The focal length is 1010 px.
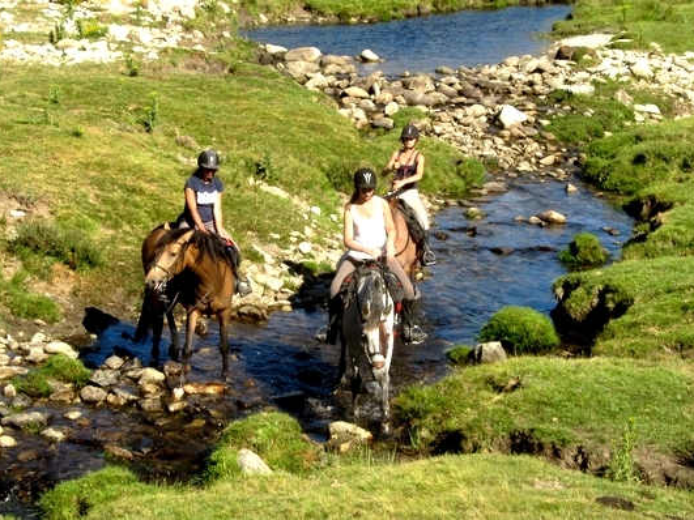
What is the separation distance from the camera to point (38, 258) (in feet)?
71.5

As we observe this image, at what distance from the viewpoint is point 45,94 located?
31.6 meters

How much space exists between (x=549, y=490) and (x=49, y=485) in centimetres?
700

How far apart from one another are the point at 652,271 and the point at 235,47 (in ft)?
99.2

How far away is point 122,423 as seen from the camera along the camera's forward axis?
1674 centimetres

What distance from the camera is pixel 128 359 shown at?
19.4 m

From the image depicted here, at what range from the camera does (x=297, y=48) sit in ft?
180

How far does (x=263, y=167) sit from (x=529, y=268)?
8211 millimetres

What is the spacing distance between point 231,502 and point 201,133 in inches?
807

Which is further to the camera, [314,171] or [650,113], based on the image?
[650,113]

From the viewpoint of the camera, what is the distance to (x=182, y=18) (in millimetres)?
49151

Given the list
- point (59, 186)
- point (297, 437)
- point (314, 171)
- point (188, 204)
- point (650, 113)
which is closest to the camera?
point (297, 437)

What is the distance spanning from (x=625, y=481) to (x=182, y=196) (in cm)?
1592

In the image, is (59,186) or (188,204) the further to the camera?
(59,186)

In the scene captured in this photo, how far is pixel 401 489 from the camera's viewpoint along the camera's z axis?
481 inches

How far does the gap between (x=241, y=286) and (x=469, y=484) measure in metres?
8.18

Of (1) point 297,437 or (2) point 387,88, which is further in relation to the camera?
(2) point 387,88

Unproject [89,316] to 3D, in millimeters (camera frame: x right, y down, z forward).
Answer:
(-5324, 1176, 21160)

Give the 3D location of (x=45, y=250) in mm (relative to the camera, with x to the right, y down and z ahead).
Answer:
(-6448, -209, 21879)

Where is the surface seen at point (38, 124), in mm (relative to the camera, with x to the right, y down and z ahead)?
(-8471, -3717, 28142)

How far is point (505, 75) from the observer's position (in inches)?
2019

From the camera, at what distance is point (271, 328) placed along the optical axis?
2226cm

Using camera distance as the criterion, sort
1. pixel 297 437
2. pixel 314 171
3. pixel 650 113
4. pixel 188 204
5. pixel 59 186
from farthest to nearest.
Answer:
1. pixel 650 113
2. pixel 314 171
3. pixel 59 186
4. pixel 188 204
5. pixel 297 437
